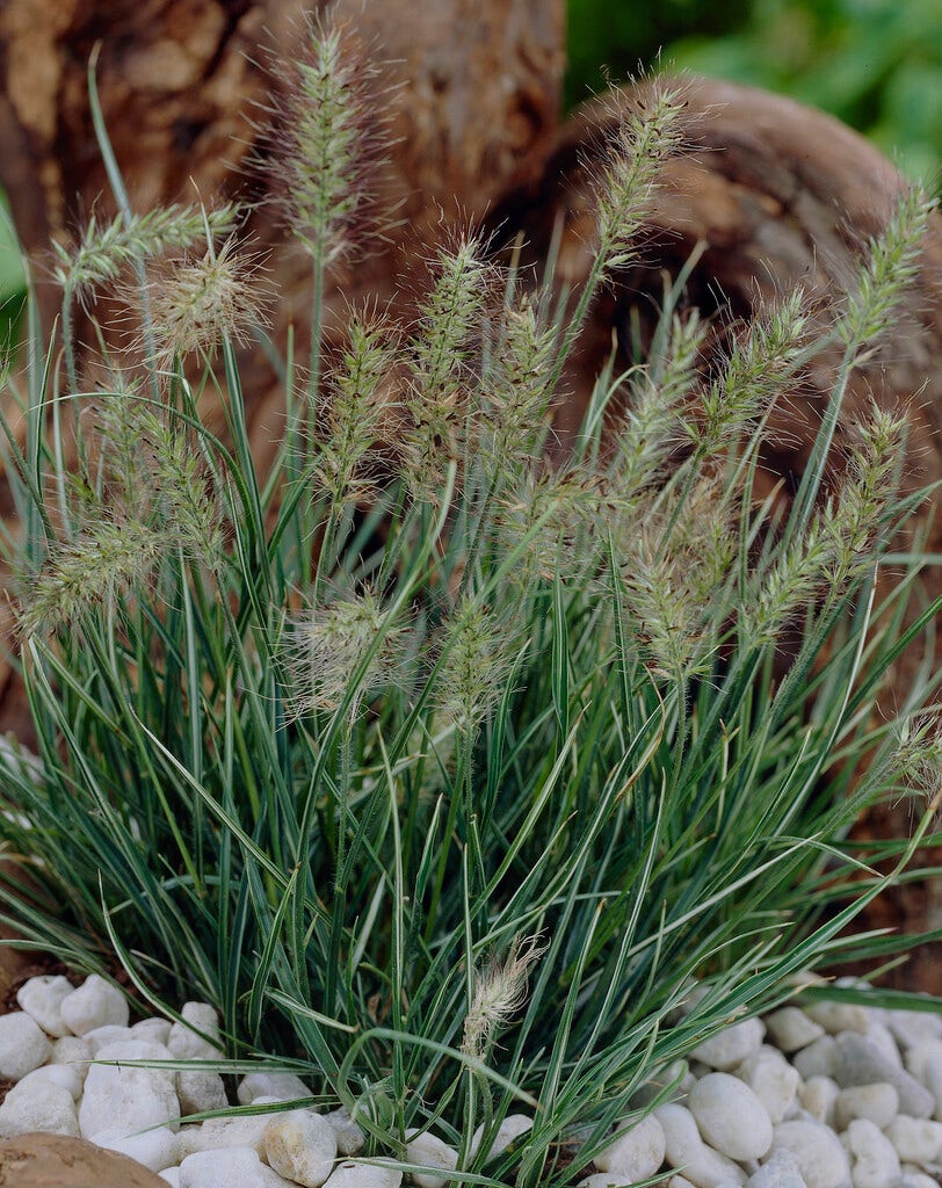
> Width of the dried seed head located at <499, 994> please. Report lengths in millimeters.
My estimate is 22 mm.
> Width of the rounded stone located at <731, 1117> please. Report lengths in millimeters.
My estimate is 34 mm.
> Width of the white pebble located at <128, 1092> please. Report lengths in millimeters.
My estimate is 42 mm.
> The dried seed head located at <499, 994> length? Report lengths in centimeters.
It's about 5.6 cm long.
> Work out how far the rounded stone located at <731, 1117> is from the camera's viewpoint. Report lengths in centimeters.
Estimated at 89.7 cm.
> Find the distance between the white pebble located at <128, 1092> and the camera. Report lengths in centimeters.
The camera is 83.7 cm from the white pebble located at <128, 1092>.
